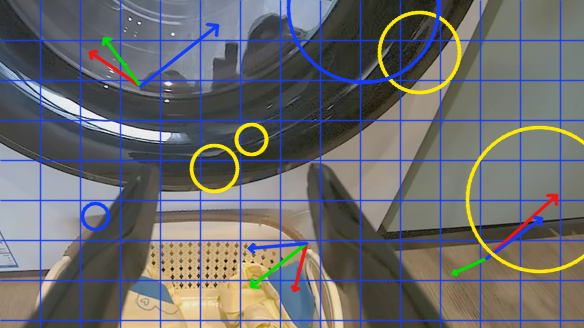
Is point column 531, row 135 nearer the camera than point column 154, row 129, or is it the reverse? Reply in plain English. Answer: That would be point column 154, row 129.
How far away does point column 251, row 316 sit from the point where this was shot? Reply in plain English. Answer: Roughly 0.457 m from the viewpoint.
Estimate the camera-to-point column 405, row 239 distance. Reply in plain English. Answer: It's roughly 0.698 m from the lens.
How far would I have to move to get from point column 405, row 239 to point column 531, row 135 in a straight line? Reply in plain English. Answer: My estimate is 0.260 m.
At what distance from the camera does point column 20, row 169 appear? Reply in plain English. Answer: Close to 0.389 m.
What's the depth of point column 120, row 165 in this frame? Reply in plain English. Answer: I'd estimate 0.368 m.
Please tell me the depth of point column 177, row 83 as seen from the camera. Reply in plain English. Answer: It's about 0.353 m away.
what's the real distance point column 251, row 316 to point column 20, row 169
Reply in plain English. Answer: 0.310 m
